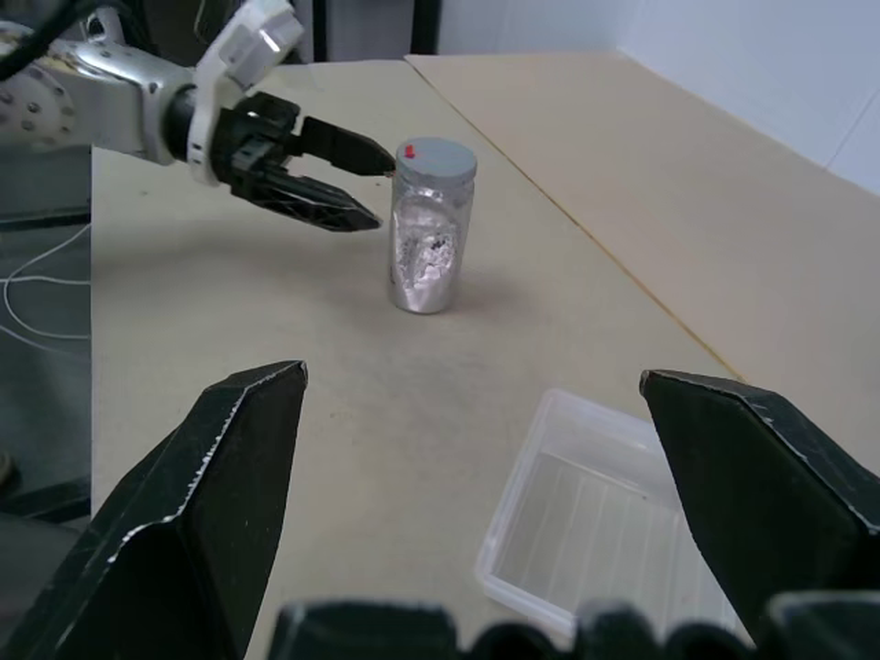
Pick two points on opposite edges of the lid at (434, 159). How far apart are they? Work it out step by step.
Real size ≈ 4.7 cm
Opposite edges: (397, 149), (474, 171)
Apparent size = √((474 - 397)² + (171 - 149)²) = 80 px
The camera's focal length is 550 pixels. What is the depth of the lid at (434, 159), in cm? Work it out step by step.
Distance = focal length × real size / apparent size = 550 × 4.7 / 80 = 32.3 cm
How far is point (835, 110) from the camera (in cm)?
66.6
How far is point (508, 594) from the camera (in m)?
0.25
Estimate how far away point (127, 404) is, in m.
0.31
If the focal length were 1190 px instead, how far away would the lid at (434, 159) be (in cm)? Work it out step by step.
Distance = focal length × real size / apparent size = 1190 × 4.7 / 80 = 69.9 cm
